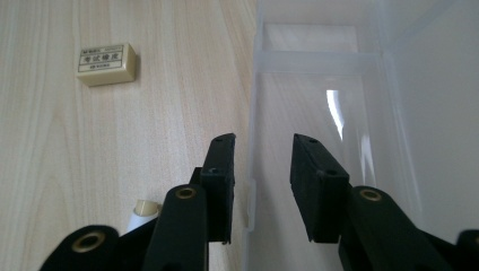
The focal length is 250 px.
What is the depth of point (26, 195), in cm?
13.6
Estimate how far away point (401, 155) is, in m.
0.135
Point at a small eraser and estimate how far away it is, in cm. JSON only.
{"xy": [106, 62], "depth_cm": 15.1}
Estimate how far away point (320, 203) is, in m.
0.072
